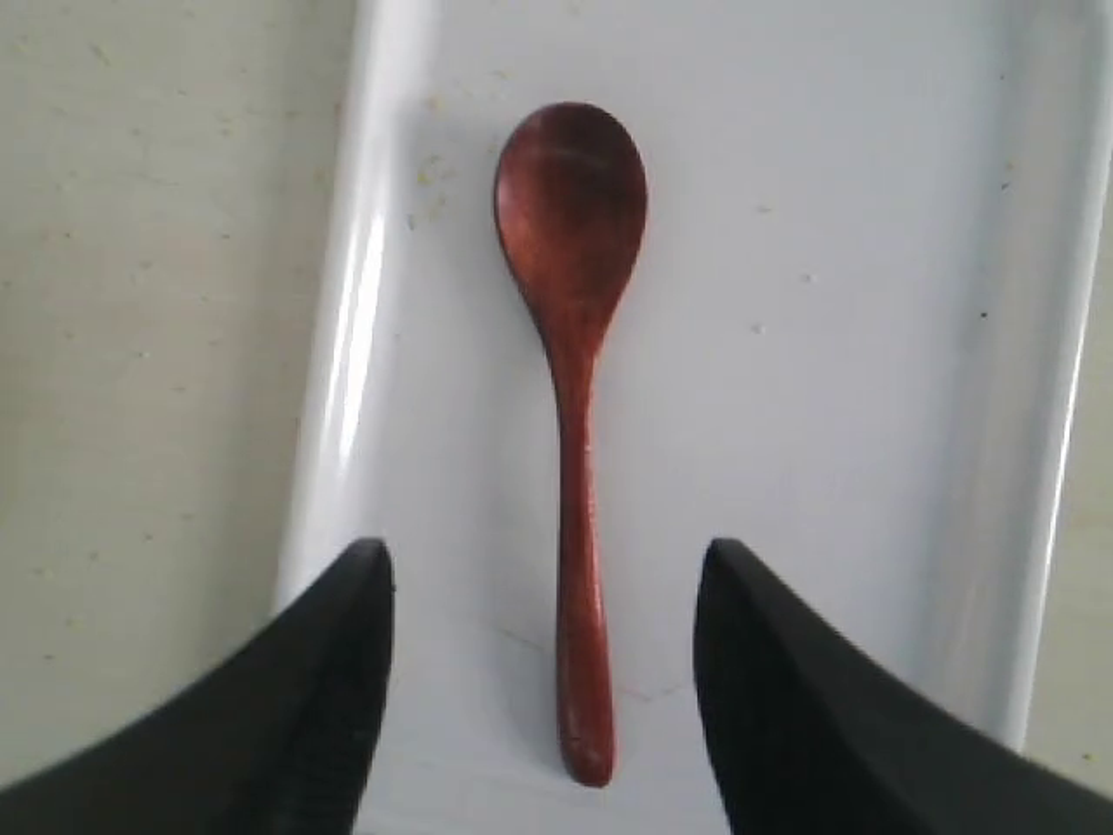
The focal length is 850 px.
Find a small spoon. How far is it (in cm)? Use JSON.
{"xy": [578, 435], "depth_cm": 23.8}
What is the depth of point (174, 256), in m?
0.26
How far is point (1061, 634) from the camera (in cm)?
23.0
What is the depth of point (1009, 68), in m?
0.23
